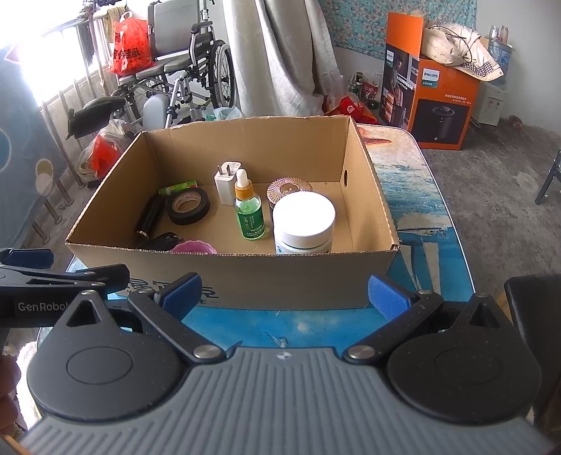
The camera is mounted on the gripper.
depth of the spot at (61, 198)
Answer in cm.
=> About 115.1cm from the camera.
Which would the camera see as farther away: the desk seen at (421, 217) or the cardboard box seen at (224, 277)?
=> The desk is deeper.
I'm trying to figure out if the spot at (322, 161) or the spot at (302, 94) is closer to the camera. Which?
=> The spot at (322, 161) is nearer the lens.
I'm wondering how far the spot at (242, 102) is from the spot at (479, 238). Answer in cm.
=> roughly 130.3cm
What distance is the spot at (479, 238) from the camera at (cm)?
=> Roughly 87.2cm from the viewpoint.
